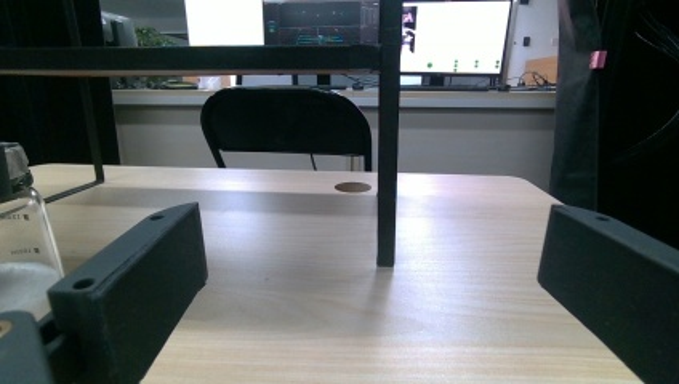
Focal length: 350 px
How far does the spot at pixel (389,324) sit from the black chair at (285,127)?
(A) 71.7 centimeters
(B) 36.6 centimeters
(A) 71.7 centimeters
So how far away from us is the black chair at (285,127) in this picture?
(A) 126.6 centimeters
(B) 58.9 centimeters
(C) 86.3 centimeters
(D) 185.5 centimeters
(C) 86.3 centimeters
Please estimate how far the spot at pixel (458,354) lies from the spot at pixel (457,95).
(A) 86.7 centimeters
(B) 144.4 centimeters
(B) 144.4 centimeters
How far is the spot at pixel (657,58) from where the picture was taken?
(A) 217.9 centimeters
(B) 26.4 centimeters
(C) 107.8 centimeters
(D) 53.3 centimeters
(C) 107.8 centimeters
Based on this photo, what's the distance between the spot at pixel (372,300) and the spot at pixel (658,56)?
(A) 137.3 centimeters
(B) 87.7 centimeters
(A) 137.3 centimeters
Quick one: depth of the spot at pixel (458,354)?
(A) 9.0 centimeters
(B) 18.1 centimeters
(B) 18.1 centimeters
